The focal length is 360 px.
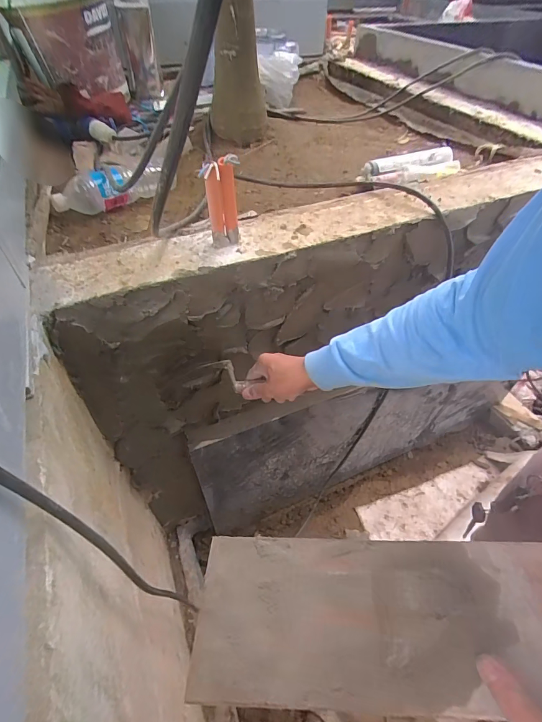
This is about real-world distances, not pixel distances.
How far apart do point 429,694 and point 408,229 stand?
649 millimetres

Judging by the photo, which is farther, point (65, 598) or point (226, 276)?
point (226, 276)

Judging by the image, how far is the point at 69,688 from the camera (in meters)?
0.258

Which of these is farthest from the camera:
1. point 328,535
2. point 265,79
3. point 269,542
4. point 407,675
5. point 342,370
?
point 265,79

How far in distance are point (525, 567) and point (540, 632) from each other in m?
0.052

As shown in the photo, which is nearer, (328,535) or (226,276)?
(226,276)

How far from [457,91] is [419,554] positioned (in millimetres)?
1538

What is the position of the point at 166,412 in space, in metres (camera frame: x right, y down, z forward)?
(-0.213, 0.104, 0.732)

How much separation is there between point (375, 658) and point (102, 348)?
0.493 metres

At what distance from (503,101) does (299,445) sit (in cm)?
134.6

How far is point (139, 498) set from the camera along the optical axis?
2.794ft

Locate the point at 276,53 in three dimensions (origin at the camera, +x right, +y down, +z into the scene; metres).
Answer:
(0.022, -1.152, 1.349)

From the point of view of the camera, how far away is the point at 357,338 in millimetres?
479

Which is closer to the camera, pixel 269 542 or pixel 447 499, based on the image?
pixel 269 542

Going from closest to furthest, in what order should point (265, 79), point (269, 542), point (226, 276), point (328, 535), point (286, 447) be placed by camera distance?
point (269, 542), point (226, 276), point (286, 447), point (328, 535), point (265, 79)

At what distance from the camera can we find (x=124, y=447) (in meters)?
0.739

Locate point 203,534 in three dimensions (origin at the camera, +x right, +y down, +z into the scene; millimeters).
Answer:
(-222, 569, 1183)

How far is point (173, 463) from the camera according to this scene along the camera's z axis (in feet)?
2.850

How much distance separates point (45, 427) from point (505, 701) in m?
0.457

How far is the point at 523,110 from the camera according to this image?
1160mm

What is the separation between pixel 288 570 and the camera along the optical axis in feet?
1.131

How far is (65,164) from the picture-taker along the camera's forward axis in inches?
37.87

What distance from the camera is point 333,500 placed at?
129.7 centimetres
